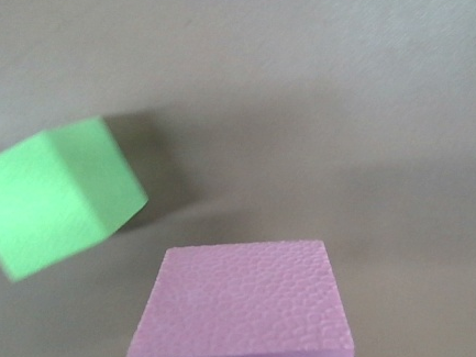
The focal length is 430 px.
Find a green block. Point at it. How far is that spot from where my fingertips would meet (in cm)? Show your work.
Where the fingertips would meet: at (253, 351), depth ≈ 16.4 cm
Green block: at (51, 197), depth ≈ 20.9 cm
Ahead = object depth - fingertip depth = 20.9 - 16.4 = 4.5 cm
Right of the fingertips ≈ -10.3 cm
Down from the fingertips ≈ -5.9 cm
Distance = √(ahead² + right² + down²) = √(4.5² + (-10.3)² + (-5.9)²) = 12.7 cm
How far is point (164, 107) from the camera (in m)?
0.254
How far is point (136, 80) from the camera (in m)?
0.250
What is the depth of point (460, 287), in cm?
28.2
